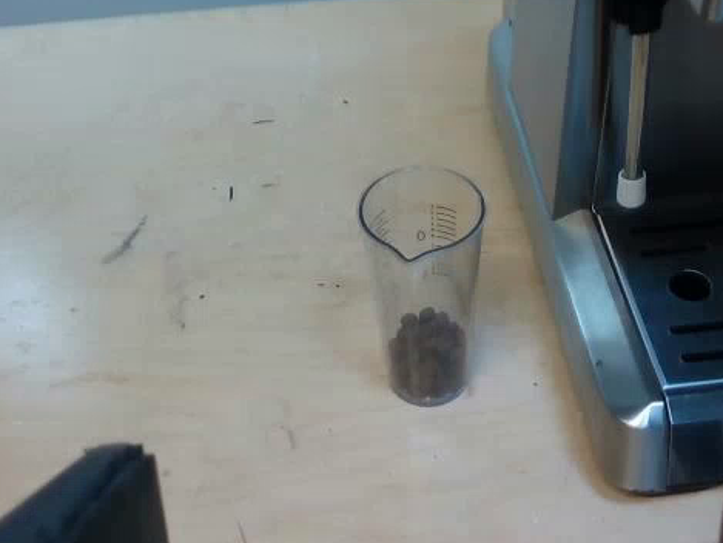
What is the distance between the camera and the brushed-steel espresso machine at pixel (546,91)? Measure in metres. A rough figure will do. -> Approximately 0.45 metres.
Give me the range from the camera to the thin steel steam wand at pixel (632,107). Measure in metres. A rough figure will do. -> About 0.39 metres.
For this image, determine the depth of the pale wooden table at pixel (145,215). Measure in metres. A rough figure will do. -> Roughly 0.55 metres from the viewpoint.
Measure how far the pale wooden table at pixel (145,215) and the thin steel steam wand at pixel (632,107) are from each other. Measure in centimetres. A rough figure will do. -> Roughly 29 centimetres in a straight line.
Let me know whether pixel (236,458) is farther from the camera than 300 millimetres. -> yes
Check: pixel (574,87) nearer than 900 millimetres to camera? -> yes
